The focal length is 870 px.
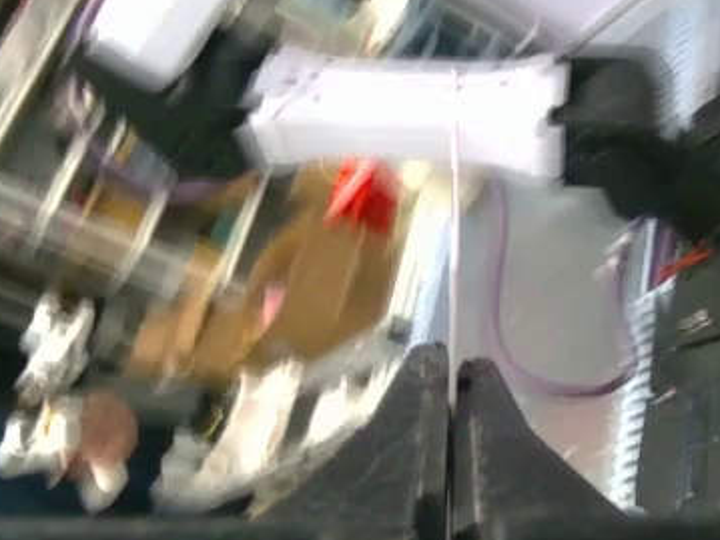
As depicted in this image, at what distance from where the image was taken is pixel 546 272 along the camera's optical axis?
737 mm

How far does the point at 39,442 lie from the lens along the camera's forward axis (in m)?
1.12

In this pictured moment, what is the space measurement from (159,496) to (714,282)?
93.9cm

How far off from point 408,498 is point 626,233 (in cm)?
60.3

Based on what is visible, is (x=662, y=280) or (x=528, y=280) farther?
(x=528, y=280)

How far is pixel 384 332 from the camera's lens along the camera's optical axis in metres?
0.98

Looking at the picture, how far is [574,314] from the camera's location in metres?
0.67

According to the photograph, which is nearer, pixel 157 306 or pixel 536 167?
pixel 536 167

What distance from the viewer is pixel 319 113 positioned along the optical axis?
53.0 cm

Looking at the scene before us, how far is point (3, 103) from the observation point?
11.339ft

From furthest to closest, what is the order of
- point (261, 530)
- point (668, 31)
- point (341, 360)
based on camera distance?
1. point (341, 360)
2. point (668, 31)
3. point (261, 530)

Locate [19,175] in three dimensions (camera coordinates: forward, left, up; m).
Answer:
(3.583, 1.316, 0.371)

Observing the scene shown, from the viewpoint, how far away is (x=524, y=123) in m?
0.50

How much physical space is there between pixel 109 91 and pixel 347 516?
50.1 cm

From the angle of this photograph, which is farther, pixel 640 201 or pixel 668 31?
pixel 668 31

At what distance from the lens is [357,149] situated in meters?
0.55

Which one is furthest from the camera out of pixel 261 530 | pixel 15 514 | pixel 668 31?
pixel 15 514

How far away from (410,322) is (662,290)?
0.40m

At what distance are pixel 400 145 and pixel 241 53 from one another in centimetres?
11.5

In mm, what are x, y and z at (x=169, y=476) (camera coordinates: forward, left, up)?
(1279, 265, -293)

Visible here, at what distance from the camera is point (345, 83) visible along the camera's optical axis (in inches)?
21.03

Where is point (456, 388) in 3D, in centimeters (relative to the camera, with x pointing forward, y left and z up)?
(12.0, -1.4, -1.6)

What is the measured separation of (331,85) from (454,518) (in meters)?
0.48
